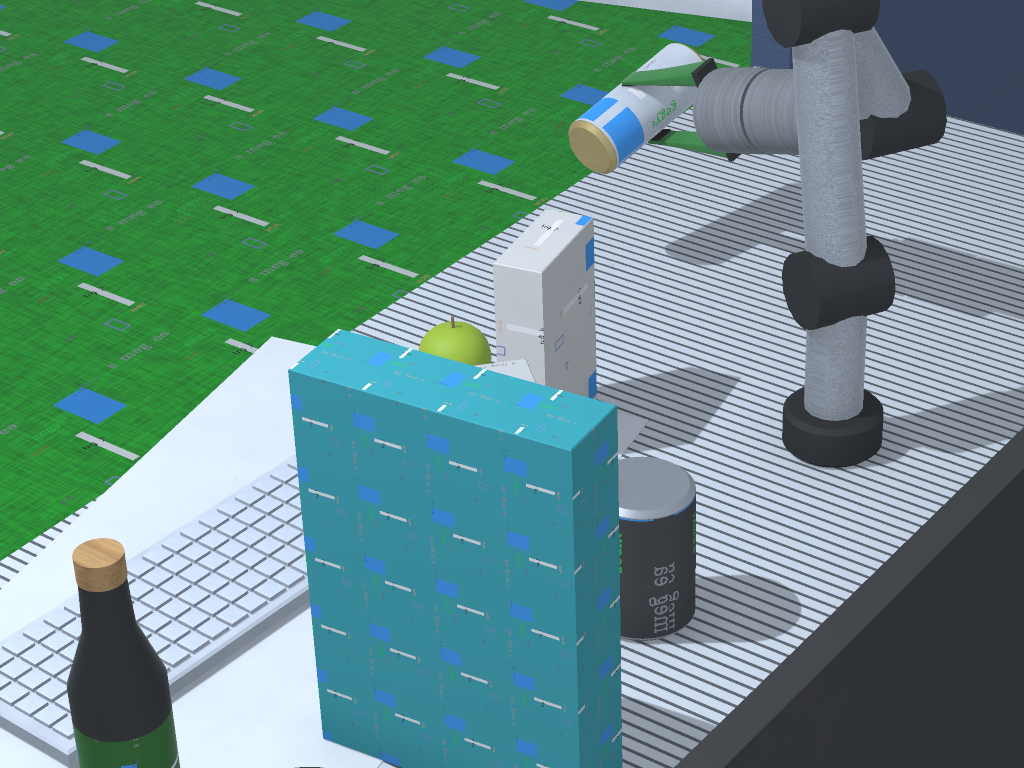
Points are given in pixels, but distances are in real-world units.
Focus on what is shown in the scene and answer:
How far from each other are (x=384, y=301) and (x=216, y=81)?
0.911m

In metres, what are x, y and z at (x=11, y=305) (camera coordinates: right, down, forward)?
(-0.784, -0.123, 3.874)

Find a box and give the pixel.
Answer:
[550, 302]

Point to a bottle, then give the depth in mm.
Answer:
[116, 671], 1450 mm

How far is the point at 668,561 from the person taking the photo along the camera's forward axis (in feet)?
5.529

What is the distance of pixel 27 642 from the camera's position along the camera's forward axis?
1.715 meters

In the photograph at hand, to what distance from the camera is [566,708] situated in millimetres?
1506

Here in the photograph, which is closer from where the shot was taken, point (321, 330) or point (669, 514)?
point (669, 514)

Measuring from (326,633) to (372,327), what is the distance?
1.827 feet

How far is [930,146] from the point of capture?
2362 mm

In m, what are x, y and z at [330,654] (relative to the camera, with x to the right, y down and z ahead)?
(-0.117, 0.175, 1.596)

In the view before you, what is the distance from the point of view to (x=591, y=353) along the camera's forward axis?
1.949 m

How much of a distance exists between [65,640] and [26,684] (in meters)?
0.052

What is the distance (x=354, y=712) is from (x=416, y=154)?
8.985 ft

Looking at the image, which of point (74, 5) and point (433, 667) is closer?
point (433, 667)

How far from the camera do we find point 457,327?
6.526 feet

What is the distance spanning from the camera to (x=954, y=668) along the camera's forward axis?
142.3cm

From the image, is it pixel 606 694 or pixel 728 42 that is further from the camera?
pixel 728 42

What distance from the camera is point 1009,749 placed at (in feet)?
5.066
